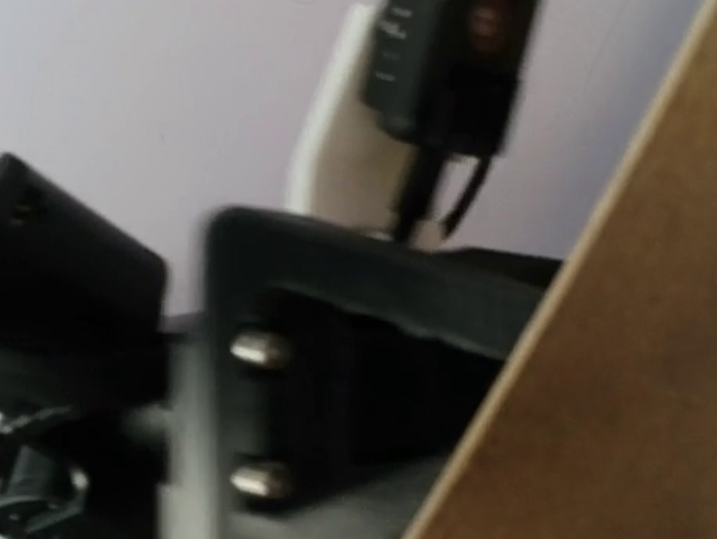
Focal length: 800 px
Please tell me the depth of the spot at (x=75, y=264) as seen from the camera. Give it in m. roughly 0.201 metres
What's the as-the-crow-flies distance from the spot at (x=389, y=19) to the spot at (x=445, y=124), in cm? roughly 2.7 centimetres
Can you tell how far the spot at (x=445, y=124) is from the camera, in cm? roughly 18.0 centimetres
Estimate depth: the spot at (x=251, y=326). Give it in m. roughly 0.124 metres
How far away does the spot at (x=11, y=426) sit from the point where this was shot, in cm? roughly 23.3 centimetres
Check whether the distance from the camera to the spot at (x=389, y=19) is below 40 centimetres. yes
